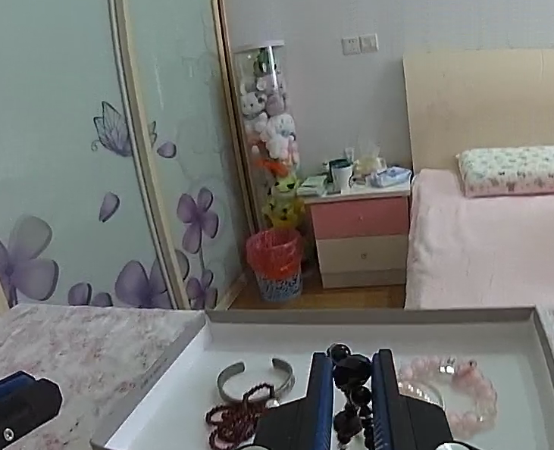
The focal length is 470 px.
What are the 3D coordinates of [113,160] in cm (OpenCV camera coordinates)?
(-56.8, -22.3, 153.5)

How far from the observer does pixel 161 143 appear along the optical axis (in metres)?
1.780

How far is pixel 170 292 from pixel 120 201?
436 millimetres

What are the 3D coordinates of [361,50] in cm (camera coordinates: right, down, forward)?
(39.0, -85.4, 214.1)

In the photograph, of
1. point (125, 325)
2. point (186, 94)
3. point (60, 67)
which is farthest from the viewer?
point (186, 94)

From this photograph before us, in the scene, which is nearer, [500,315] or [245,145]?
[500,315]

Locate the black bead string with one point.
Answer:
(354, 439)

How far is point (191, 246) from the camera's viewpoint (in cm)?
194.2

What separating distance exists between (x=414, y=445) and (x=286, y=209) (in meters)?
2.194

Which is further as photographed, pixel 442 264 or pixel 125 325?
pixel 442 264

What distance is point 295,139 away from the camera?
2.275 metres

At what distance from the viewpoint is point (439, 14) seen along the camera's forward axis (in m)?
1.971

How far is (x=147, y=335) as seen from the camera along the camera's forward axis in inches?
20.42

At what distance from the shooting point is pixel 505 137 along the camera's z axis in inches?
77.70

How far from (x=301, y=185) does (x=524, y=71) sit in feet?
3.936

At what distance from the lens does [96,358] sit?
48.4cm

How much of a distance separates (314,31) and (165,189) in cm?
108.6

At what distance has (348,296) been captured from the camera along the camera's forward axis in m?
2.071
